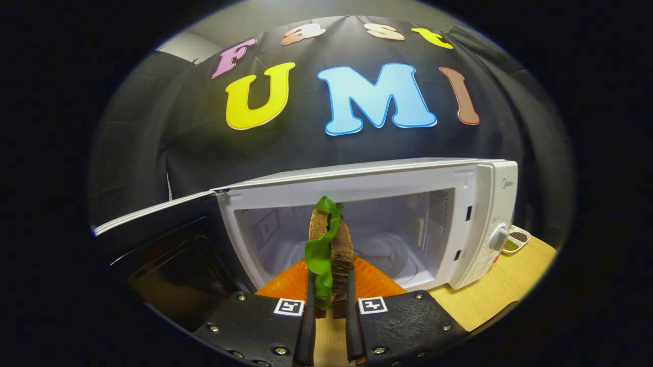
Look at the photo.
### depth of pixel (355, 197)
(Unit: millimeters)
161mm

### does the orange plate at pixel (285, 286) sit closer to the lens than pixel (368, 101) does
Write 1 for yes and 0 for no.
1

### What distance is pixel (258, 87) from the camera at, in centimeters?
46.6cm

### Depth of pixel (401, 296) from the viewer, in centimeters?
6.4cm

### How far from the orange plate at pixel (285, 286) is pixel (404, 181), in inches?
5.8in

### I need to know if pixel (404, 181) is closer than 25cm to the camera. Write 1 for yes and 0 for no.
1

